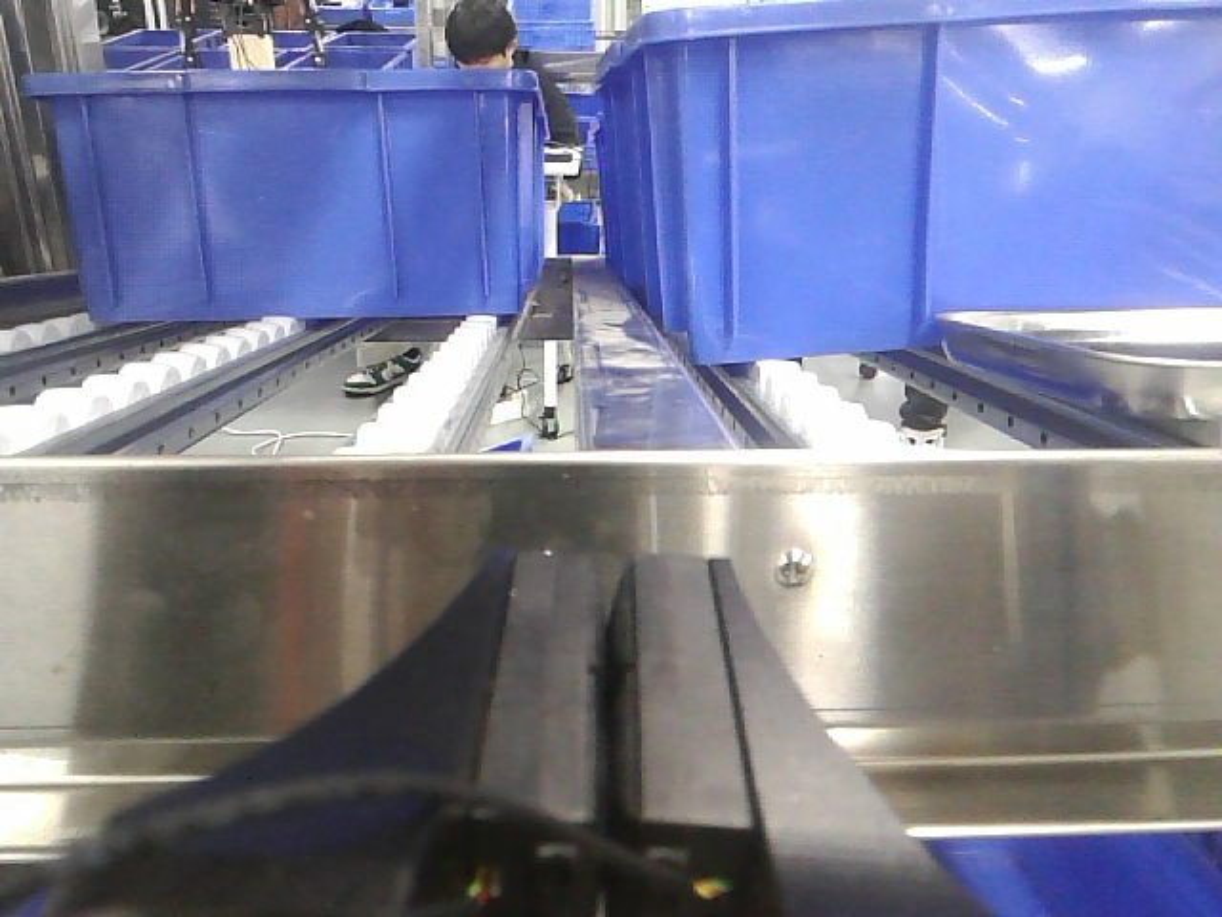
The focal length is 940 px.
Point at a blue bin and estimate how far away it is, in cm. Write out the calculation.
Position in the image: (350, 218)
Edges: (285, 71), (288, 314)
Span in the image = sqrt((288 - 285)**2 + (314 - 71)**2) = 243 px
Real span ~ 16.9 cm
Distance from the camera = focal length * real span / span in the image = 940 * 16.9 / 243 = 65.4 cm
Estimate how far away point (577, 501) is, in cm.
21.5
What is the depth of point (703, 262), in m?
0.474
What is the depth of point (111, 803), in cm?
22.1
